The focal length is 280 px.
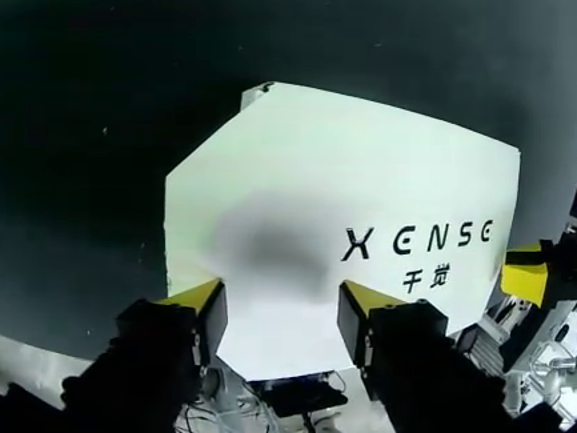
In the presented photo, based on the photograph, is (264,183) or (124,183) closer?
(264,183)

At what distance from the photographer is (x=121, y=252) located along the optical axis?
0.139 metres

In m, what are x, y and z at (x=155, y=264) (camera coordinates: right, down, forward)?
(-0.076, 0.029, 0.147)

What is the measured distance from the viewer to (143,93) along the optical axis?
4.36 inches

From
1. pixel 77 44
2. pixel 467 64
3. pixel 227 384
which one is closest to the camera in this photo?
pixel 77 44

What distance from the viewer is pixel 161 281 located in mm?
153

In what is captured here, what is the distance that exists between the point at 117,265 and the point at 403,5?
232 millimetres

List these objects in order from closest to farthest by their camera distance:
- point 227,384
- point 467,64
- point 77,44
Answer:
point 77,44 → point 467,64 → point 227,384

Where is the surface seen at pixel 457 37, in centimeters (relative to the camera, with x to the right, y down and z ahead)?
(12.3, -12.2, 14.4)

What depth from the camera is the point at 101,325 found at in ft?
0.506

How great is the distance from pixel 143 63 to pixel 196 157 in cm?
6.3

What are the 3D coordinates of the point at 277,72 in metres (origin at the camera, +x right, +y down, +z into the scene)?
(-0.005, -0.070, 0.125)

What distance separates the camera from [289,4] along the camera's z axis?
112 mm

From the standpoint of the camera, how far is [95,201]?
123 millimetres

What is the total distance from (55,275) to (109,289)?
0.040 metres

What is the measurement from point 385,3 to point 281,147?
0.383 feet

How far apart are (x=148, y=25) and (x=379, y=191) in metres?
0.133

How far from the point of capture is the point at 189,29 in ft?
0.343

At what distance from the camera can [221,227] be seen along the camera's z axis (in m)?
0.103

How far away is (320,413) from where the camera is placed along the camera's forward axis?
1894mm

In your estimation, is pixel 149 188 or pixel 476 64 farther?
pixel 476 64

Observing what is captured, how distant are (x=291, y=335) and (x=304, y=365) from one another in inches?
1.10
